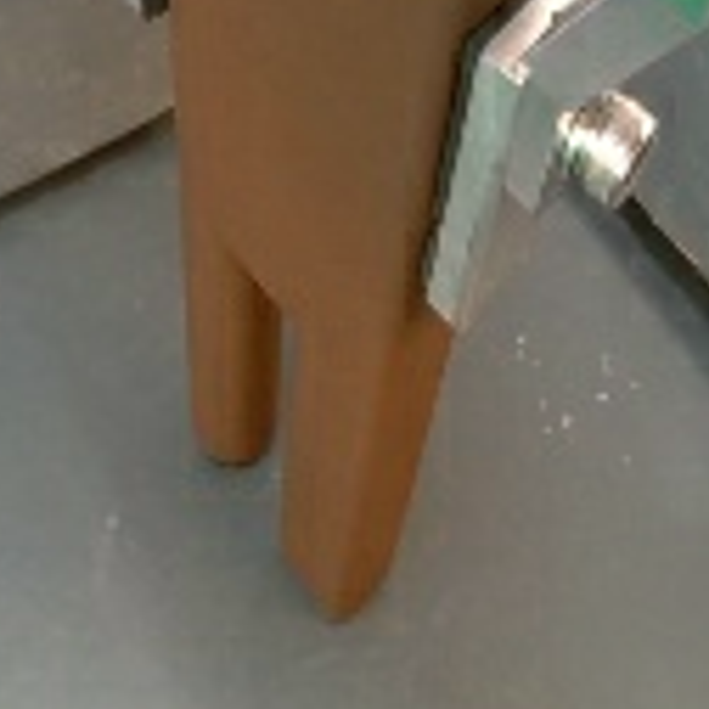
Operator: Which of these is closer to the viewer: pixel <402, 357> or pixel <132, 368>?
Robot: pixel <402, 357>
Operator: How far into the scene is pixel <402, 171>, counting from the camera (centimeters)? Round it.
Robot: roughly 12cm
Operator: Where along the depth axis is pixel <537, 492>, counting from the camera (centimeters)? Round it.
Robot: roughly 25cm
Operator: Where along the depth axis is pixel <543, 47>, counting from the camera (centimeters)? Round it.
Robot: roughly 10cm
Operator: i need the depth for pixel <503, 312>
Use centimeters. Round it.
Robot: roughly 27cm
Operator: Camera distance of pixel <323, 649> (centimeters)? Round it.
Robot: roughly 22cm
